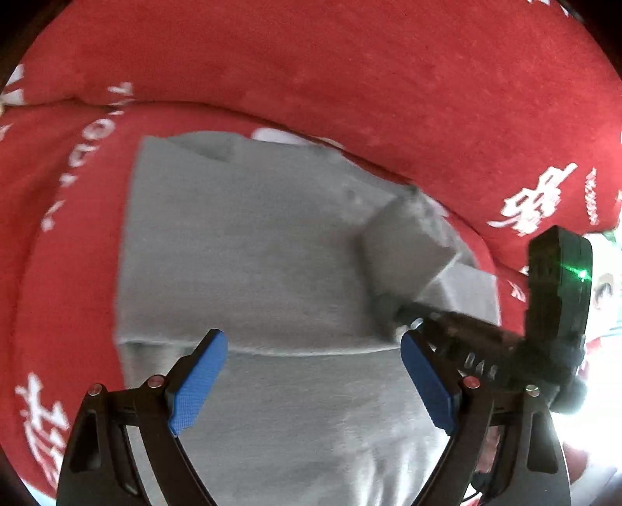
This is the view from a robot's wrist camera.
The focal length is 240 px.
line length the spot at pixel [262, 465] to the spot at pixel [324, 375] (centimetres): 9.0
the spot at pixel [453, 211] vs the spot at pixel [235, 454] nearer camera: spot at pixel [235, 454]
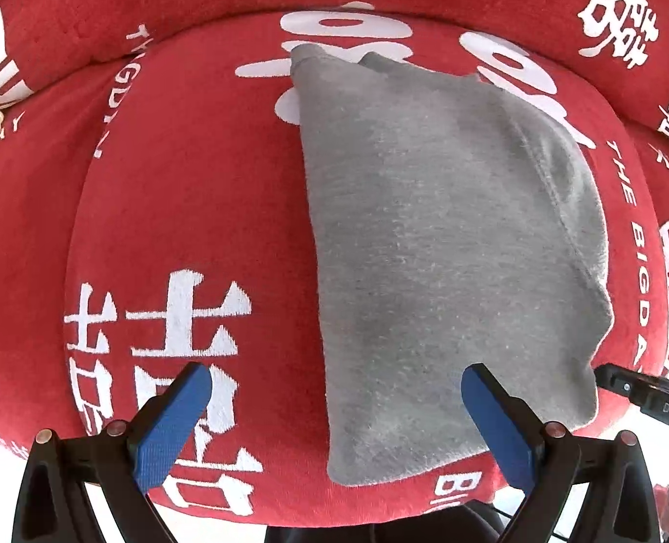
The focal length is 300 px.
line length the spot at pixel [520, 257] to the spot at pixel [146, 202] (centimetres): 25.8
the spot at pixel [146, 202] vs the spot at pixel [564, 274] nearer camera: spot at pixel [564, 274]
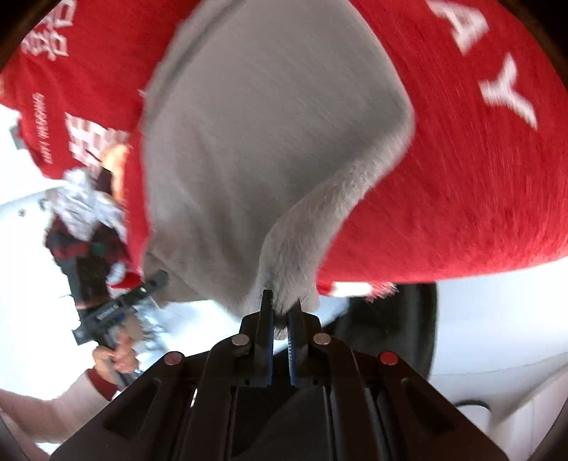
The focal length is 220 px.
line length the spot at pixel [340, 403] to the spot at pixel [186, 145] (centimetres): 25.8
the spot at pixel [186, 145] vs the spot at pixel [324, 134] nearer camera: spot at pixel [324, 134]
